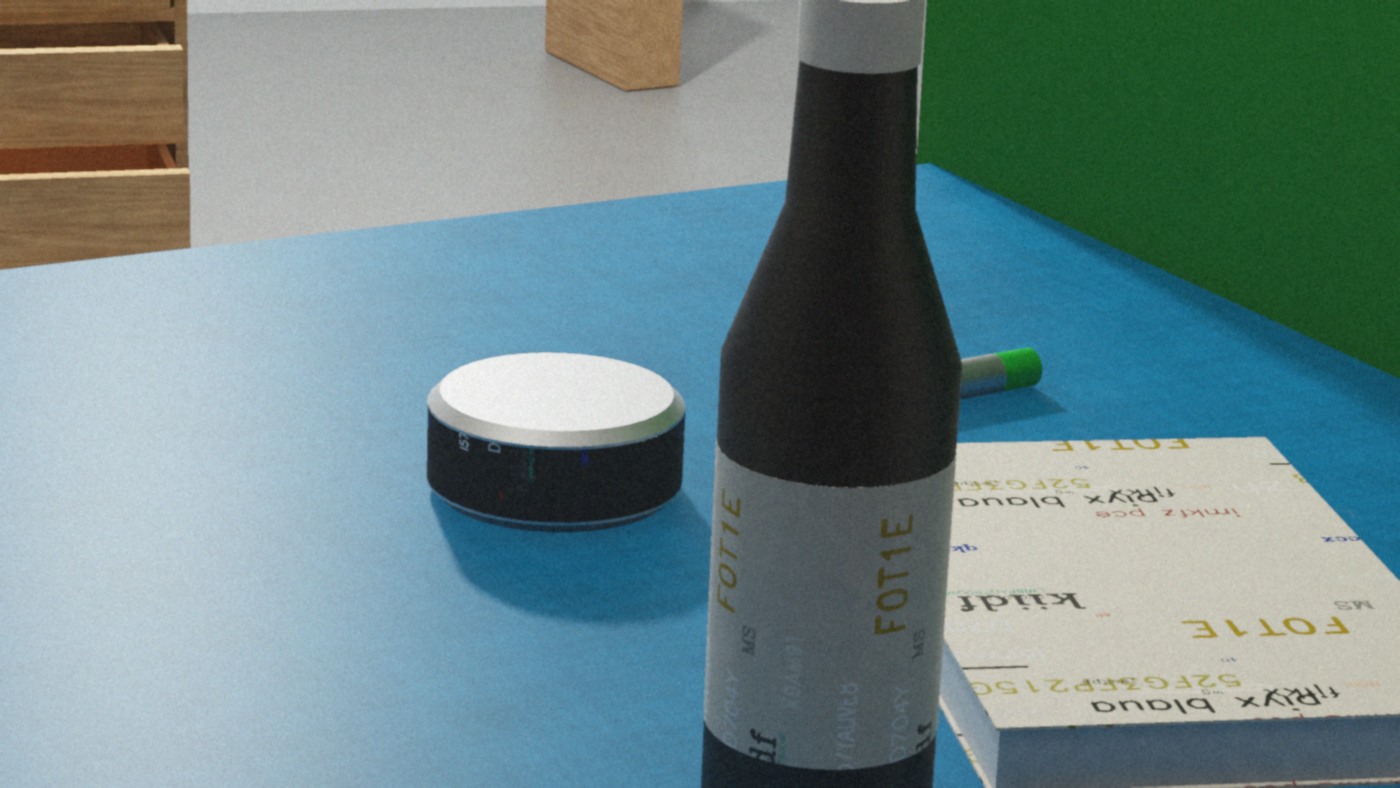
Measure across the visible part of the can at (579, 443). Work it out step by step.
Actual span ≈ 8.3 cm
Endpoints: (427, 438), (683, 447)
Apparent span = √((683 - 427)² + (447 - 438)²) = 256 px
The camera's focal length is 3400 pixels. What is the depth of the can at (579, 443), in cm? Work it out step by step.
Distance = focal length × actual span / apparent span = 3400 × 8.3 / 256 = 110.2 cm
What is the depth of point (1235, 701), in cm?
94.0
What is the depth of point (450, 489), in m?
1.103
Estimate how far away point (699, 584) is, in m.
1.060
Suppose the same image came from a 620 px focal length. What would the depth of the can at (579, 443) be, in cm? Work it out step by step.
Distance = focal length × actual span / apparent span = 620 × 8.3 / 256 = 20.1 cm
